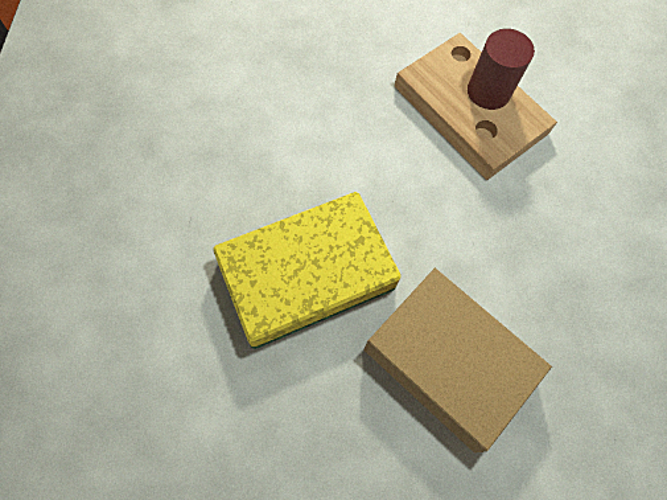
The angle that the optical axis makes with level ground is 69 degrees.
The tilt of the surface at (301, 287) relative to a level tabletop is 0 degrees.
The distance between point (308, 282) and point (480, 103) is 8 inches.
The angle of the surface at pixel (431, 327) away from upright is 90 degrees.
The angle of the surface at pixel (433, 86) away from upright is 90 degrees.
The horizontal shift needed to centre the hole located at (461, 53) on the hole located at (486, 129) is 3 inches.
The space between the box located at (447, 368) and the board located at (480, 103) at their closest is 4 inches.
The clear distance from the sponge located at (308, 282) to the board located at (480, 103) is 4 inches.
